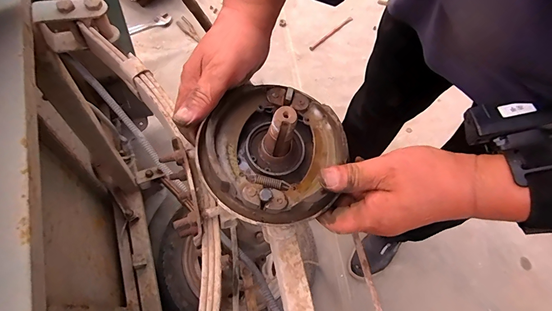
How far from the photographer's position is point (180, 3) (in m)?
1.48

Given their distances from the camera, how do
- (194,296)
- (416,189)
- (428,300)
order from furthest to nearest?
(428,300)
(194,296)
(416,189)

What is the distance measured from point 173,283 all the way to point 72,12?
0.68 meters

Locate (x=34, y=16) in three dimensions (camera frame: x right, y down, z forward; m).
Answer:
(-0.296, -0.170, 0.393)

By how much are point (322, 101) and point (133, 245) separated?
82.7cm

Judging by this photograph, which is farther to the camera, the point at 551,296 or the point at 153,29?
the point at 153,29

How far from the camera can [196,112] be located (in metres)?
0.26

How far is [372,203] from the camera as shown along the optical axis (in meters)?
0.27

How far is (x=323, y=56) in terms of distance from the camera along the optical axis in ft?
4.15

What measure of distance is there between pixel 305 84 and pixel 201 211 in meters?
1.04

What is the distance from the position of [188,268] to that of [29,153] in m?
0.65

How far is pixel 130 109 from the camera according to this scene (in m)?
1.05

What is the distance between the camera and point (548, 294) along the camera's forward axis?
958 mm

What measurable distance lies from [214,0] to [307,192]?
4.793 feet

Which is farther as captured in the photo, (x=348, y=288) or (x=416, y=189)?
(x=348, y=288)

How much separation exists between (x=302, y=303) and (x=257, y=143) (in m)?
0.16

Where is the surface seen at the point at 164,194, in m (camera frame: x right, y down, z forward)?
(-0.358, 0.125, 1.028)

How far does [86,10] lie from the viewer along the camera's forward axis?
0.41m

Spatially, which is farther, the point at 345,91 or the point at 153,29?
the point at 153,29

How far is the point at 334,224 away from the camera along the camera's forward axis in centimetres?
28.3

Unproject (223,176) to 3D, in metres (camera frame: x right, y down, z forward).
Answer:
(-0.043, 0.017, 0.263)

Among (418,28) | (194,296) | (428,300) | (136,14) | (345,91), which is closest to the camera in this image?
(418,28)

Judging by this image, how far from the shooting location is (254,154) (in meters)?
0.30
